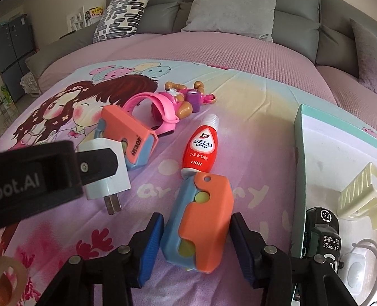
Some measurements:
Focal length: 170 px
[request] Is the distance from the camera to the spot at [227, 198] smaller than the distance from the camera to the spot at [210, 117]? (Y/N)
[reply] Y
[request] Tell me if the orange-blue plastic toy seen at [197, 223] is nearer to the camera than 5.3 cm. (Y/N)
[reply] N
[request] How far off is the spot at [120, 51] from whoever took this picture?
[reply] ~53.1 cm
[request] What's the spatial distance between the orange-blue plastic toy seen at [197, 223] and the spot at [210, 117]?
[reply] ~11.2 cm
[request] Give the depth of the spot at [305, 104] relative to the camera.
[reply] ~21.9 cm
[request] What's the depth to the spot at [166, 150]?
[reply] ~16.8 cm
